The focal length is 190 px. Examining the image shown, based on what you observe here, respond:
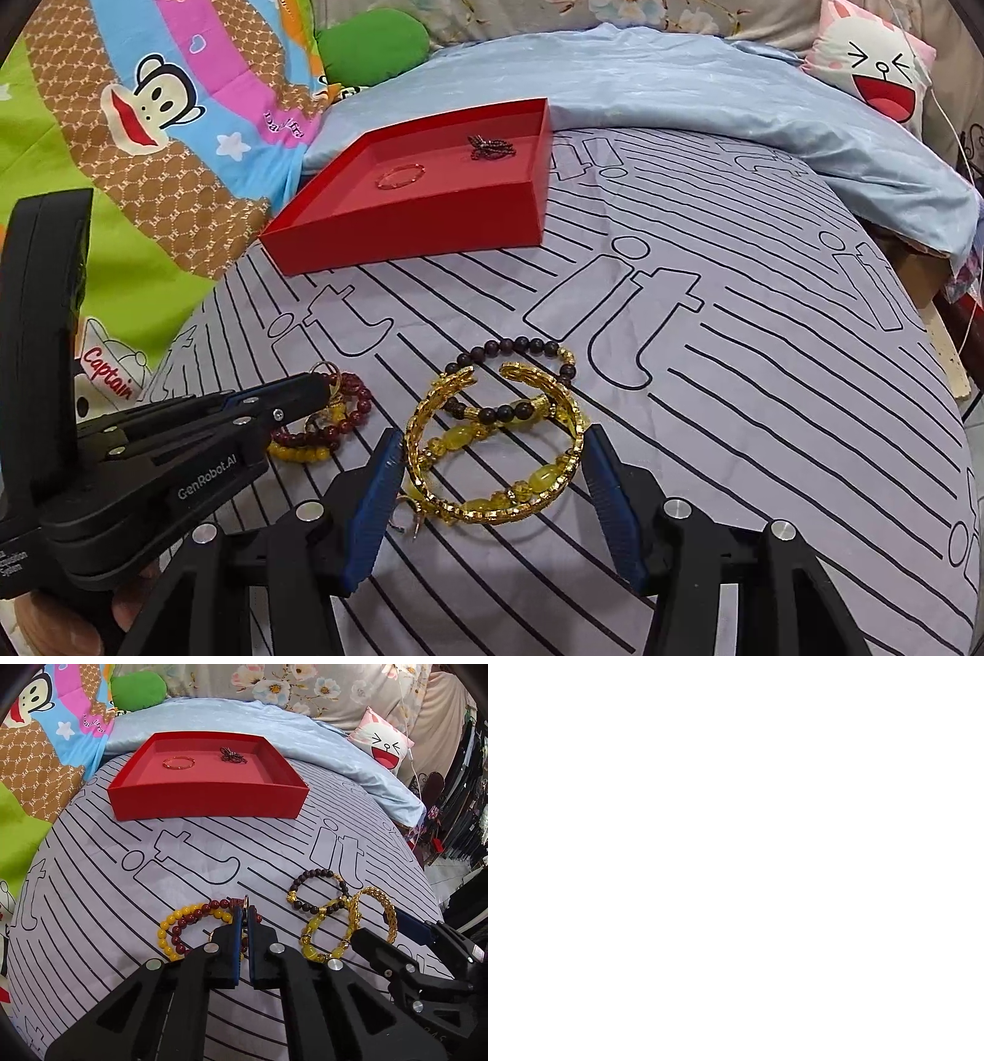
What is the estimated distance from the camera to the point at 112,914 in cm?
13.0

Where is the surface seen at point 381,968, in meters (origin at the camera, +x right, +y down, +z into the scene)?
(0.080, 0.061, 0.074)

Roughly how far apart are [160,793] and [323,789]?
30.2 cm

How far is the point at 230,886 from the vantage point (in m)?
0.17

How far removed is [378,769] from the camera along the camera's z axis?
0.57 meters

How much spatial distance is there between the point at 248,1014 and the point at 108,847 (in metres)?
0.21

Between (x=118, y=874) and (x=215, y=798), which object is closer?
(x=118, y=874)

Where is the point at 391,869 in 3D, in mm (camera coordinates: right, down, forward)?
(229, 11, 227)

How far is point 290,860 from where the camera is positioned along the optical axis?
0.656ft

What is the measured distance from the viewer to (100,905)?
5.17 inches

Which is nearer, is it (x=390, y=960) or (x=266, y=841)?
(x=390, y=960)

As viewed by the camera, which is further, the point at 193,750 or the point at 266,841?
the point at 193,750

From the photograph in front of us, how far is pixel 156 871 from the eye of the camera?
0.16 metres

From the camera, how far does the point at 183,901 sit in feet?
0.50

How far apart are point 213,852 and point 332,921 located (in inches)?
5.51

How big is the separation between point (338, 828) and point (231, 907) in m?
0.21

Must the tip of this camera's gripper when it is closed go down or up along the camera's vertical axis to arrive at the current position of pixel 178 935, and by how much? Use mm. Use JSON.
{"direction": "down", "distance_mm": 23}

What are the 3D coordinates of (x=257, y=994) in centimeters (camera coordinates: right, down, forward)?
(1.0, 10.0, 11.7)

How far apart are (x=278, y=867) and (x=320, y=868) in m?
0.05

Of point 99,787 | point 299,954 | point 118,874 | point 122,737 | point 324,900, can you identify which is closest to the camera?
point 299,954

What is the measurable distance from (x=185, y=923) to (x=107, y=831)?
152mm

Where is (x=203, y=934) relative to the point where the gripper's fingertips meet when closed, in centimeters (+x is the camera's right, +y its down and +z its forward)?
(-3.2, 2.2, 0.9)

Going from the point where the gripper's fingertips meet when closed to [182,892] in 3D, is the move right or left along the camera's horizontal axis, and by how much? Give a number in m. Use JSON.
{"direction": "left", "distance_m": 0.054}

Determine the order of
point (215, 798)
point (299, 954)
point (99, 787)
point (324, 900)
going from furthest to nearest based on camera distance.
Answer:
point (99, 787) > point (215, 798) > point (324, 900) > point (299, 954)

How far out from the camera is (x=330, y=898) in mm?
181

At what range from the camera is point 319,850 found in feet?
0.72

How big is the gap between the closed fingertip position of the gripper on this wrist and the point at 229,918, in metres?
0.02
